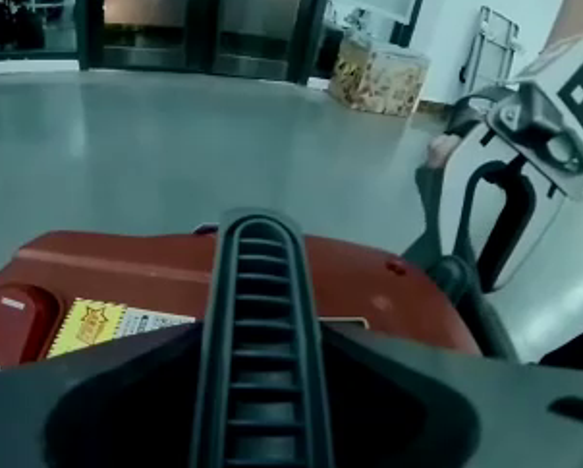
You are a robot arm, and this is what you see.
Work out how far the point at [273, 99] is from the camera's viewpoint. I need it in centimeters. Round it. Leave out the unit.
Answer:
175
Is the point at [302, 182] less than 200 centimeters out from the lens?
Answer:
yes
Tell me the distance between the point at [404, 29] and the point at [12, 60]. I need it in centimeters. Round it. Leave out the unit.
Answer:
312
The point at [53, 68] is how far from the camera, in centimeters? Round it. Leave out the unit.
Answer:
143
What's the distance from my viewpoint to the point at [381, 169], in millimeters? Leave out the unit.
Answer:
1314
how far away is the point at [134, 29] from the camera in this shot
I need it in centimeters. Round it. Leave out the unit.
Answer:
150
